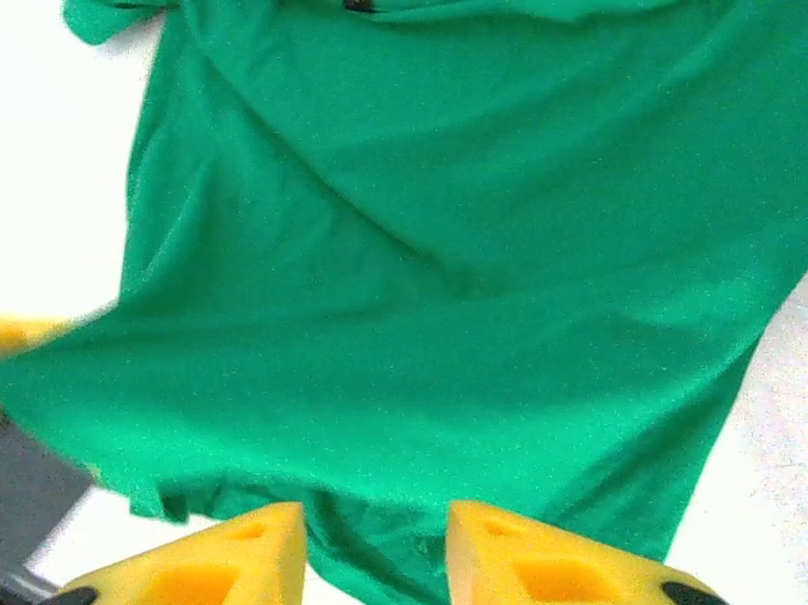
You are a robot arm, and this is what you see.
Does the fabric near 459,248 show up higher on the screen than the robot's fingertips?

Yes.

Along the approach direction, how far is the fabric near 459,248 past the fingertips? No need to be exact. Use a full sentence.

Looking down the gripper's axis, the fingertips are behind the fabric near 459,248 by 18 centimeters.

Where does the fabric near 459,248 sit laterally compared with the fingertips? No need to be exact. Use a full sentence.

Lining my fingers up with the fabric near 459,248 takes a sideways move of 4 centimeters to the right.

